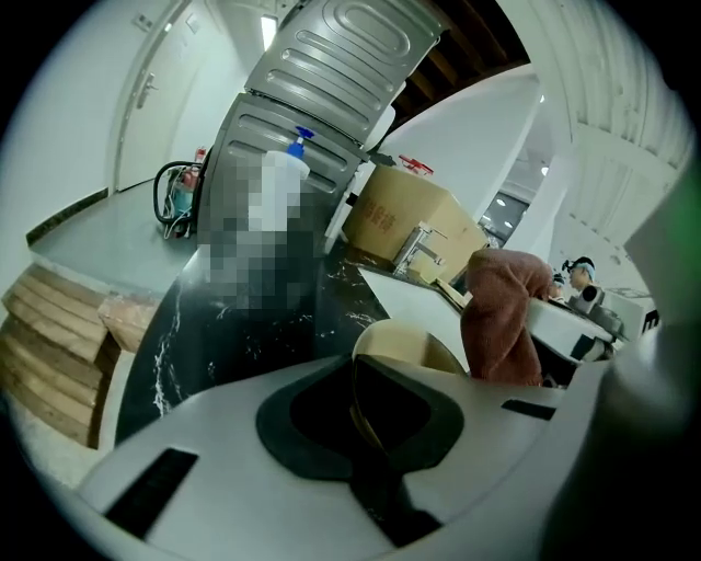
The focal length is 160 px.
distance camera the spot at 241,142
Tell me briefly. It's roughly 39.5cm from the lens.
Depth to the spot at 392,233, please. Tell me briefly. 66.1cm.
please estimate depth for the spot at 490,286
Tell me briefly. Maybe 9.7cm.
